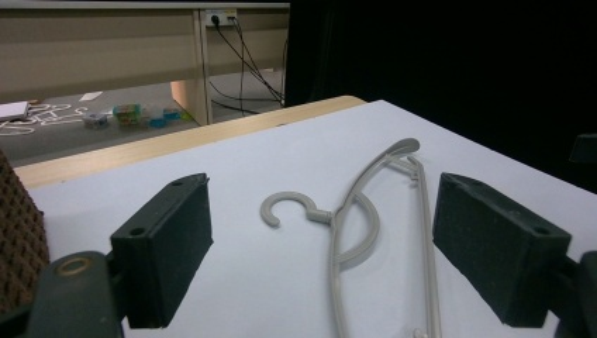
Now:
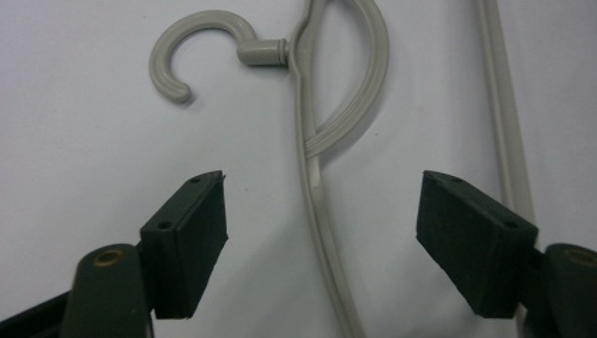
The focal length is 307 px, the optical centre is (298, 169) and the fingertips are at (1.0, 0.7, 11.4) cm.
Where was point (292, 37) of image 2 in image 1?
[334, 212]
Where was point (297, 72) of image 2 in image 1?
[335, 227]
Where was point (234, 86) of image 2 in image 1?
[300, 227]
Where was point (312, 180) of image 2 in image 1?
[336, 275]
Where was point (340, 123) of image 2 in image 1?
[352, 253]
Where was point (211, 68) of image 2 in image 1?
[291, 216]
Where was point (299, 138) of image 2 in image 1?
[331, 254]
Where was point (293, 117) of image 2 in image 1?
[328, 246]
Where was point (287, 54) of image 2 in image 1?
[331, 218]
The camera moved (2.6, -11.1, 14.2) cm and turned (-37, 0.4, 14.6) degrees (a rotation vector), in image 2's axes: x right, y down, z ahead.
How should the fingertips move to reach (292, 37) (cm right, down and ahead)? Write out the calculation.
In image 1: (334, 212)
Lens distortion: small
With the camera's turn undone = (334, 212) rotated by (37, -0.4, -14.6) degrees = (319, -12)
Parallax in y = -12 - 37 = -49 px
Pixels from centre = -12 - 169 = -181 px
Depth = (focal length · move down - pixels from centre · move ahead) / parallax = (307 · (-11.1) - (-181) · 14.2) / (-49) = (-3407.7 - (-2570.2)) / (-49) = -837.5 / (-49) = 17.1 cm
Right of the camera = (x - centre x) · depth / focal length = (292 - 298) · 17.1 / 307 = -0.3 cm
Down from the camera = (y - centre y) · depth / focal length = (37 - 169) · 17.1 / 307 = -7.4 cm
Offset = (right, down, depth) - fingertips = (-0.3, -7.4, 17.1) - (1.0, 0.7, 11.4) = (-1.3, -8.1, 5.7) cm
Would closing now pinch that exact spot? no
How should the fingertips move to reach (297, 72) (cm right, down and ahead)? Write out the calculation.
In image 1: (335, 227)
Lens distortion: small
With the camera's turn undone = (335, 227) rotated by (37, -0.4, -14.6) degrees = (324, 7)
Parallax in y = 7 - 72 = -65 px
Pixels from centre = 7 - 169 = -162 px
Depth = (focal length · move down - pixels from centre · move ahead) / parallax = (307 · (-11.1) - (-162) · 14.2) / (-65) = (-3407.7 - (-2300.4)) / (-65) = -1107.3 / (-65) = 17.0 cm
Right of the camera = (x - centre x) · depth / focal length = (297 - 298) · 17.0 / 307 = -0.1 cm
Down from the camera = (y - centre y) · depth / focal length = (72 - 169) · 17.0 / 307 = -5.4 cm
Offset = (right, down, depth) - fingertips = (-0.1, -5.4, 17.0) - (1.0, 0.7, 11.4) = (-1.1, -6.1, 5.6) cm
Would closing now pinch that exact spot? no
